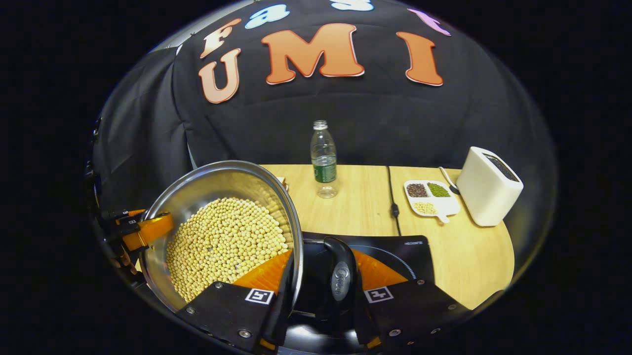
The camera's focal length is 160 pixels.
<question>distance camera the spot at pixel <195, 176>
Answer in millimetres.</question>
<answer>roughly 205 millimetres</answer>
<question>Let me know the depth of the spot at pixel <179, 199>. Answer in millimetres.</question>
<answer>roughly 200 millimetres</answer>
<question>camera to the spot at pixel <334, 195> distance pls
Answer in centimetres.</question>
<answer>roughly 32.6 centimetres</answer>
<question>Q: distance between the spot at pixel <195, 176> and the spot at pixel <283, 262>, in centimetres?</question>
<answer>roughly 20.7 centimetres</answer>
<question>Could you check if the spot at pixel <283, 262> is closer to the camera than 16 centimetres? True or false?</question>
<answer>true</answer>
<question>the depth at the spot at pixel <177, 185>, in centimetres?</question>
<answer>roughly 19.4 centimetres</answer>
